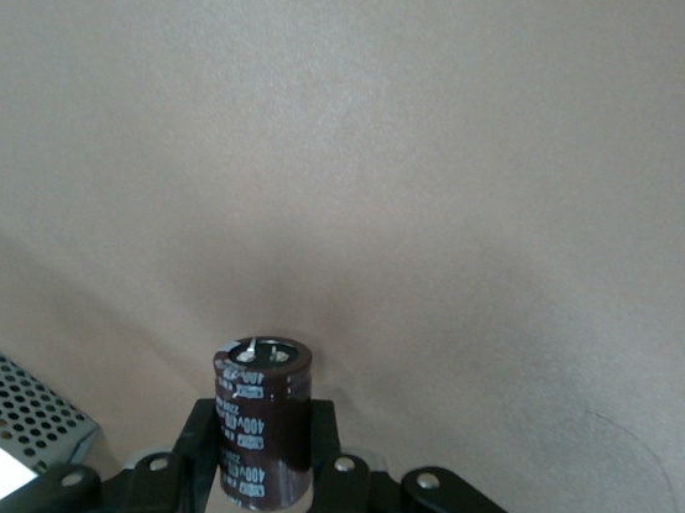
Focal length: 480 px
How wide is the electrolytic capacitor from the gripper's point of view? ~1.1 inches
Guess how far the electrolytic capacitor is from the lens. ~5.4 inches
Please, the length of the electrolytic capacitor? ~2.1 inches
